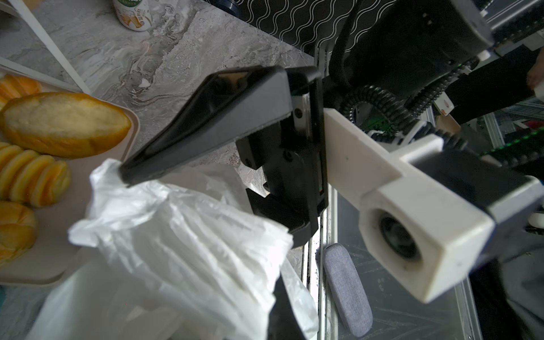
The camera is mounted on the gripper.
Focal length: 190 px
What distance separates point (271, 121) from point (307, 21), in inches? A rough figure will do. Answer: 25
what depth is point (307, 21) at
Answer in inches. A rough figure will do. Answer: 23
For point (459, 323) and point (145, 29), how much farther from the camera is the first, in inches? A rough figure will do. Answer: 4
